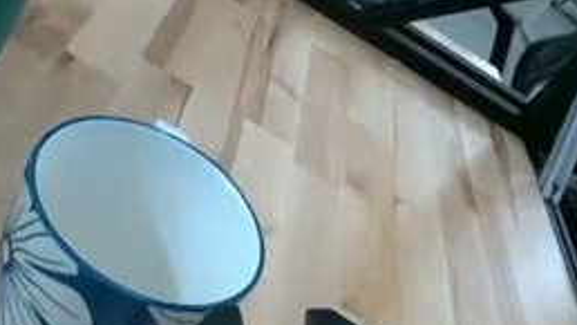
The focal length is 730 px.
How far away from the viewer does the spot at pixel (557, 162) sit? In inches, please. about 31.7 inches
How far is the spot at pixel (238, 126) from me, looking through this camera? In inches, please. about 20.0 inches
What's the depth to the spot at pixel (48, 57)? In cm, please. about 43.6 centimeters
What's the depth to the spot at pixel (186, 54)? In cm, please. about 53.9 centimeters
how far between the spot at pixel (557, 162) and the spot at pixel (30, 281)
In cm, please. about 69.4 centimeters
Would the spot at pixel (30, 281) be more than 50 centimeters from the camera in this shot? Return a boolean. false
